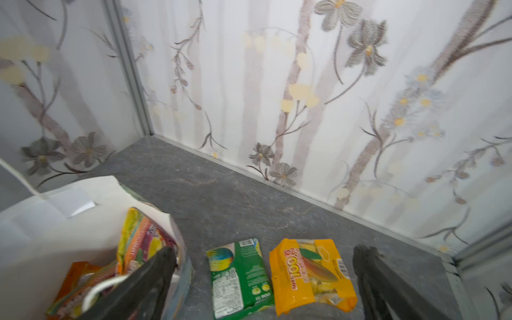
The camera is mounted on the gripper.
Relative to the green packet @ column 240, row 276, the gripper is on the right.
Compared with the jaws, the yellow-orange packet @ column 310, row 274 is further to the right in the image.
